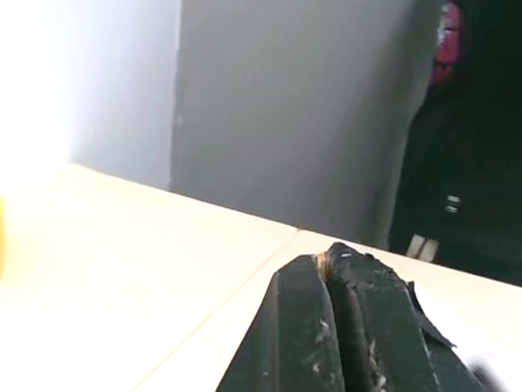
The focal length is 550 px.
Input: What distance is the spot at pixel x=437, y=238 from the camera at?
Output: 0.893 m
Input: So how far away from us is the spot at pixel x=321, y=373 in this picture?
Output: 0.060 m
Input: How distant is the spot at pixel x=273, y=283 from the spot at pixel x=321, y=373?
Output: 0.023 m
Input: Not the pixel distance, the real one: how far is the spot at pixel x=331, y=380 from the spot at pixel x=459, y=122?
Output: 0.874 m
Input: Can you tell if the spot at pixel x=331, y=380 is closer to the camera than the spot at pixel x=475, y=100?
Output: yes
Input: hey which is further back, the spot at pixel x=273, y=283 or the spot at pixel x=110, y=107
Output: the spot at pixel x=110, y=107
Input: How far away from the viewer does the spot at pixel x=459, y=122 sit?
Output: 0.865 m
